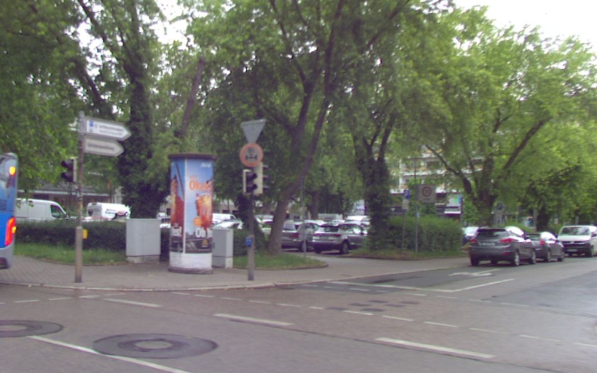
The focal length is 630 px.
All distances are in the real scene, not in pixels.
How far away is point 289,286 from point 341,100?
8.50m

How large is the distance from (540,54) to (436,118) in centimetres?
1028

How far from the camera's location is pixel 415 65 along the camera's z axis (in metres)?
28.4

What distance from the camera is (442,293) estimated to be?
15.2m

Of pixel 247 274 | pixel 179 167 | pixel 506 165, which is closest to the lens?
pixel 179 167

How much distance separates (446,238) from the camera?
35.0m

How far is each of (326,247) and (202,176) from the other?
1570 cm

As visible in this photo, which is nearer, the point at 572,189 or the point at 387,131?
the point at 387,131

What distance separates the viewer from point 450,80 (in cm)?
2748

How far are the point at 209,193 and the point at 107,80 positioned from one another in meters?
5.60

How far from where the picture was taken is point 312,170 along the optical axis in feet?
76.2

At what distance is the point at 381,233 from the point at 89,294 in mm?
19490

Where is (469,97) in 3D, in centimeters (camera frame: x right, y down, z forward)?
(720, -370, 2839)

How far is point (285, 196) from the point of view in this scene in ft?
78.3

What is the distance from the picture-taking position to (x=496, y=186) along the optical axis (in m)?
43.4

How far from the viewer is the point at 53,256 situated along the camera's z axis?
60.4 ft

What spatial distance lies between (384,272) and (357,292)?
300 inches

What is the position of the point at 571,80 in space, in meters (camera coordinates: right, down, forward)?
(15.00, -5.73, 37.93)

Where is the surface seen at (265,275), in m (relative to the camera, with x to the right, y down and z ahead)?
(-0.99, 2.52, 18.18)

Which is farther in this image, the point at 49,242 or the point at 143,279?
the point at 49,242

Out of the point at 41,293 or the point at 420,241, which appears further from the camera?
the point at 420,241

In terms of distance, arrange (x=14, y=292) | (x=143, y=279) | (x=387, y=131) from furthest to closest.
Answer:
(x=387, y=131) > (x=143, y=279) > (x=14, y=292)

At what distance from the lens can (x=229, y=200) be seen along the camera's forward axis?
23772 mm
